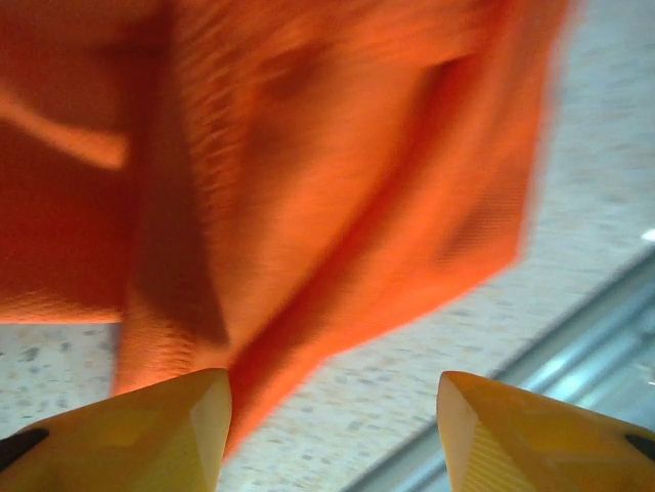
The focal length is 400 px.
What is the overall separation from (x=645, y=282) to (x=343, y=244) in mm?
182

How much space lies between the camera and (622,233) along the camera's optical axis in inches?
7.24

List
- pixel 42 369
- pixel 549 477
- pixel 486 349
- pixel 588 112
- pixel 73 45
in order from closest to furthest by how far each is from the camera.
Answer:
pixel 549 477 < pixel 73 45 < pixel 42 369 < pixel 588 112 < pixel 486 349

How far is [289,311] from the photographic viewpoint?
0.401 ft

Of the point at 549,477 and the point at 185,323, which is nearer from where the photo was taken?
the point at 549,477

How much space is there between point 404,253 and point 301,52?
6.4cm

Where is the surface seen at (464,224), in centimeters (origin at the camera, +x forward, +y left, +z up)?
(13.1, -4.5, 0.7)

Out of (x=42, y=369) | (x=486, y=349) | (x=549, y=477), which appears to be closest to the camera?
(x=549, y=477)

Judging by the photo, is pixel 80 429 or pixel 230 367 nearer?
pixel 80 429

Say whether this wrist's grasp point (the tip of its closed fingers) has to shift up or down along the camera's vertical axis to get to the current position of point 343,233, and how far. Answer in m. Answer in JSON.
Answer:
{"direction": "up", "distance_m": 0.038}

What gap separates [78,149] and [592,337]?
0.777 feet

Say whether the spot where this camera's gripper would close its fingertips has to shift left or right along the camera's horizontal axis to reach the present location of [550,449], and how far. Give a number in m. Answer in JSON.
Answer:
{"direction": "right", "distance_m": 0.034}

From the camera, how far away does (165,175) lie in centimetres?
9.8

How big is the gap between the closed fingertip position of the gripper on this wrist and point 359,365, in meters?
0.06

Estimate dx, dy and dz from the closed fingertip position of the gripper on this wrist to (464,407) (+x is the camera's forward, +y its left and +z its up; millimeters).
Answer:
(-18, -25, 3)

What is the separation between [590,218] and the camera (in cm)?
17.2

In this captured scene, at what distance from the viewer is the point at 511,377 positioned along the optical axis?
19.3 centimetres

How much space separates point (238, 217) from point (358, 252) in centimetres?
3.8

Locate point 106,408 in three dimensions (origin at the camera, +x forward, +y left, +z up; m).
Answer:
(0.071, 0.040, -0.029)

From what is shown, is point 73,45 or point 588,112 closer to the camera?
point 73,45

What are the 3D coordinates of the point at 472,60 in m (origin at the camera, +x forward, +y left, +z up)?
(0.115, -0.042, 0.054)

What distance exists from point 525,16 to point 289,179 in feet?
0.29

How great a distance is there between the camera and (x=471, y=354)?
0.576 feet

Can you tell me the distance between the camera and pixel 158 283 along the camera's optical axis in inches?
4.06

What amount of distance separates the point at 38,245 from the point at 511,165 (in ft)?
0.46

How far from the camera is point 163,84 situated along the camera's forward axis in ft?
0.30

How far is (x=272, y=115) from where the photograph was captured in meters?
0.10
